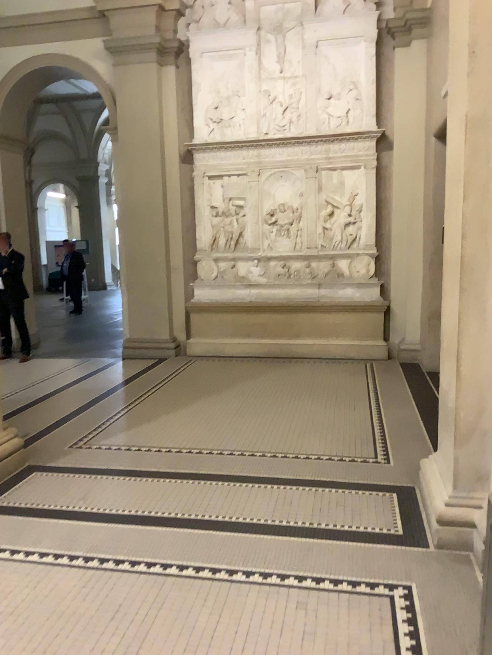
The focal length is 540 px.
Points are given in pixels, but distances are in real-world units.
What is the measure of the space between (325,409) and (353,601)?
103 inches

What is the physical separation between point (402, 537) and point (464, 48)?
7.85 ft

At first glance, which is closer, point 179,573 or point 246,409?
point 179,573

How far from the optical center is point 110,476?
3.66 meters

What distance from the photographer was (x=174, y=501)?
3277mm

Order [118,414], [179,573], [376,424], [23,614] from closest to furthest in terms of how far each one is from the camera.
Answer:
[23,614], [179,573], [376,424], [118,414]

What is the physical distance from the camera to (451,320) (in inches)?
113

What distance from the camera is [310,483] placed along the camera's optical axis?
3482 millimetres

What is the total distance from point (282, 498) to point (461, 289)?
62.8 inches

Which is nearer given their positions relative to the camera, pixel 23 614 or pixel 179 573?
pixel 23 614

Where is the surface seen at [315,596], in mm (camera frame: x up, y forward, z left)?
(-1172, 2355, -295)

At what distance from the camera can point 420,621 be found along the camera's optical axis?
2.19 m

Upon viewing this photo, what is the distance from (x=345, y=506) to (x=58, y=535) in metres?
1.60

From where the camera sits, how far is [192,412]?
489 cm

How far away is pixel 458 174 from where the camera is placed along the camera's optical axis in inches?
103

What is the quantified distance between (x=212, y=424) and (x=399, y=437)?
1515 millimetres

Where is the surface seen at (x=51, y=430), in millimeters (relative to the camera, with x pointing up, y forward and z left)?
(-852, 4441, 1597)

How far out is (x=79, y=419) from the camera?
15.5ft

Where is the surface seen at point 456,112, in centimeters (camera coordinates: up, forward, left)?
(100, 255, -98)

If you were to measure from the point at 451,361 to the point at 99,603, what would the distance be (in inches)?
80.9

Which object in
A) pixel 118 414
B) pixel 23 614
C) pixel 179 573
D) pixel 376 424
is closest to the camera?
pixel 23 614

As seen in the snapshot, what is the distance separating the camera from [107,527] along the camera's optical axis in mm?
2969
